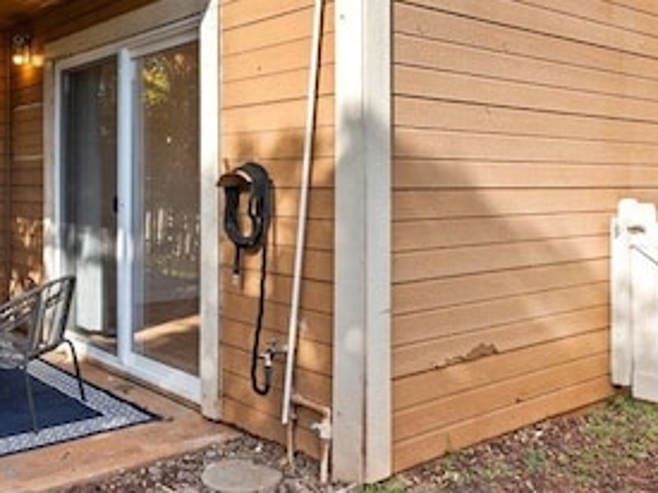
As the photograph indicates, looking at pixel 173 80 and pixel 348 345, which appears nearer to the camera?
pixel 348 345

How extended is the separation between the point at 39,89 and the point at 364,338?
3.44 metres

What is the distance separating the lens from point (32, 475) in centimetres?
310

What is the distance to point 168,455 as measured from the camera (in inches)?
134

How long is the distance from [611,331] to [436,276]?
1643mm

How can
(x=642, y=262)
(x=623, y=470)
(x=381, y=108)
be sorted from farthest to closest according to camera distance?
1. (x=642, y=262)
2. (x=623, y=470)
3. (x=381, y=108)

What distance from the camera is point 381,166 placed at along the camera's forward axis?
3.12 meters

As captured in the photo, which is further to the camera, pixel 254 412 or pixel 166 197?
pixel 166 197

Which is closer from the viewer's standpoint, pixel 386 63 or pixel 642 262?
pixel 386 63

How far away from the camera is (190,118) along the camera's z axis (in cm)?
406

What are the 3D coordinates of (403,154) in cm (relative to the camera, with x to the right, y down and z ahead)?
(29, -39, 326)

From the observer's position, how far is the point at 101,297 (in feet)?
16.0

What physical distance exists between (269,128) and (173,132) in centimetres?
94

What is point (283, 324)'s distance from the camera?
11.3ft

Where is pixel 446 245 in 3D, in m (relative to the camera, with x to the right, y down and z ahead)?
(0.49, -0.02, 3.52)

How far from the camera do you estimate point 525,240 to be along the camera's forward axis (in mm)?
3972

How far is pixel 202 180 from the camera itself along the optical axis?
3.86 meters

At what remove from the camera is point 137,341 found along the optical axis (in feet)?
15.0

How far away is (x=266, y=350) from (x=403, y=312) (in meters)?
0.65

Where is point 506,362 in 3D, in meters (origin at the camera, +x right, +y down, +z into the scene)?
(0.81, 0.54, 3.92)

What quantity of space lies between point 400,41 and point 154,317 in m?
2.25

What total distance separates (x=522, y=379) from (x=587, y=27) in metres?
1.87

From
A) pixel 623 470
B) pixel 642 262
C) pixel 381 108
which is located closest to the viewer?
pixel 381 108
